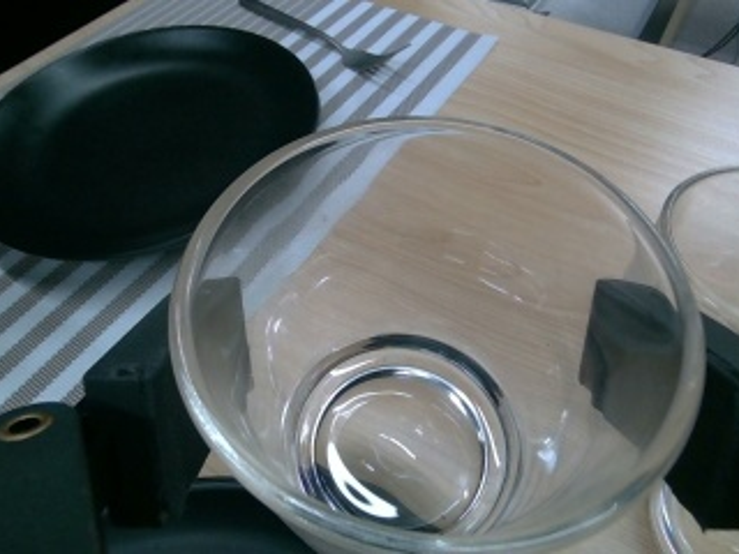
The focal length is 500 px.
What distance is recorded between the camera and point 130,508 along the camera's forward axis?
70mm

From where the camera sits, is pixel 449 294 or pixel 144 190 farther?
pixel 144 190

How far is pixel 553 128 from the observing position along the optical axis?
32.3cm

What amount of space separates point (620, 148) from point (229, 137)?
9.68 inches

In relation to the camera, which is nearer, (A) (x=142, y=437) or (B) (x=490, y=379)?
(A) (x=142, y=437)

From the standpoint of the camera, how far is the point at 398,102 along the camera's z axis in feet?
1.132

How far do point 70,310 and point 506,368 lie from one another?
233 mm

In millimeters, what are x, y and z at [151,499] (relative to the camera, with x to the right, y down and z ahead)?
(-31, 31, 70)

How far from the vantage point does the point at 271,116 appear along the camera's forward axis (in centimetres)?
32.4

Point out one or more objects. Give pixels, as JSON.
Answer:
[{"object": "glass", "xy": [426, 335]}]

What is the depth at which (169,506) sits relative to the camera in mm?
71

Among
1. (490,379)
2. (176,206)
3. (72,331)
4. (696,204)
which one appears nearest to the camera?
(490,379)

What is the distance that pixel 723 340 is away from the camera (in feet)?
0.245

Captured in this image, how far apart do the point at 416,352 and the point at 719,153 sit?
0.277 metres

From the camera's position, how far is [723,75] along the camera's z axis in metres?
0.347

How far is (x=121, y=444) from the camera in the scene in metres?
0.068

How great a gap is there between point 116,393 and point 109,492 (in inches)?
0.57

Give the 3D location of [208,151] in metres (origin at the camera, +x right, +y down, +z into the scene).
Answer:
(-0.101, -0.079, 0.316)
